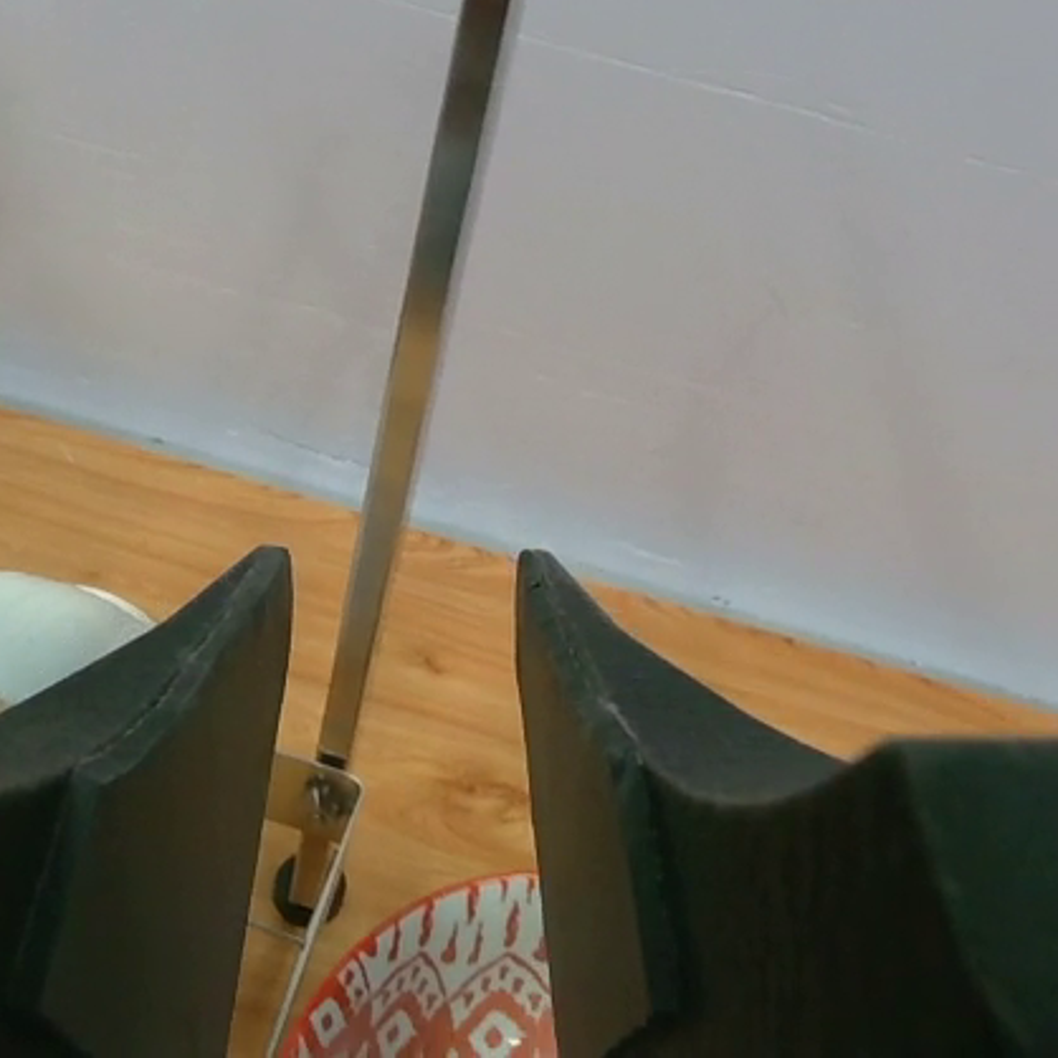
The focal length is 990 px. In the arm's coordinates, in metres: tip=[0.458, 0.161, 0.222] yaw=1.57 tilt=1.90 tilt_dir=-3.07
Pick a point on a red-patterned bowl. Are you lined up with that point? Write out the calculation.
Red-patterned bowl: at (446, 980)
Where the gripper would land if lowered vertically: (303, 973)
Gap right in the image ≈ 0.034 m
Gap up in the image ≈ 0.011 m
Image right, in the arm's axes = (cos(yaw), sin(yaw)) = (cos(1.57), sin(1.57)) = (0.001, 1.000)
Image up, in the arm's axes = (-sin(yaw), cos(yaw)) = (-1.000, 0.001)
Move = gap right × image right + gap up × image up = 0.034 × (0.001, 1.000) + 0.011 × (-1.000, 0.001) = (-0.011, 0.034) m
Goal = tip + move = (0.458, 0.161) + (-0.011, 0.034) = (0.447, 0.195) m
Length of the move = √((-0.011)² + 0.034²) = 0.036 m
Lined up (within 0.02 m)? 0.036 ≥ 0.02, so no
